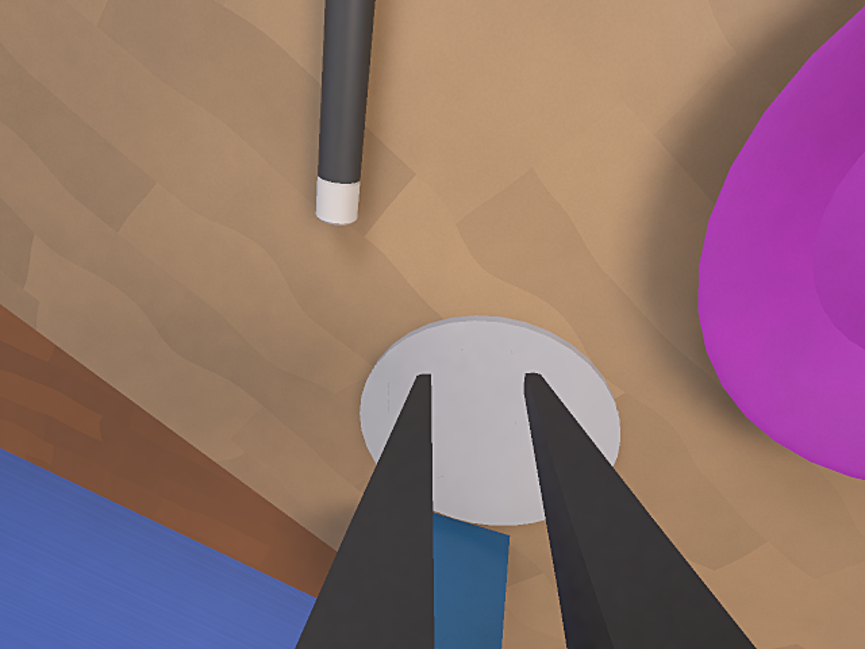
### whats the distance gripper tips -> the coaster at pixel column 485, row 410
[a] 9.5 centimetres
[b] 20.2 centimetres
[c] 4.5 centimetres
[a] 9.5 centimetres

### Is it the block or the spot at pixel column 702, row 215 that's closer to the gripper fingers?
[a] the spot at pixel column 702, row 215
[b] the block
[a] the spot at pixel column 702, row 215

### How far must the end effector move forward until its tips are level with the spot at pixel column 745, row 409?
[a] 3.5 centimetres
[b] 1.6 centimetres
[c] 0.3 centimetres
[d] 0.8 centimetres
[a] 3.5 centimetres

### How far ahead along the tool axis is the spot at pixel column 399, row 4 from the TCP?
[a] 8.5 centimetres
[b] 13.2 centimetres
[a] 8.5 centimetres

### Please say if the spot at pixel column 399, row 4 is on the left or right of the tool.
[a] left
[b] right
[a] left

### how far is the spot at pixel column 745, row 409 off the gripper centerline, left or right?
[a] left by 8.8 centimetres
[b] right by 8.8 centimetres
[b] right by 8.8 centimetres

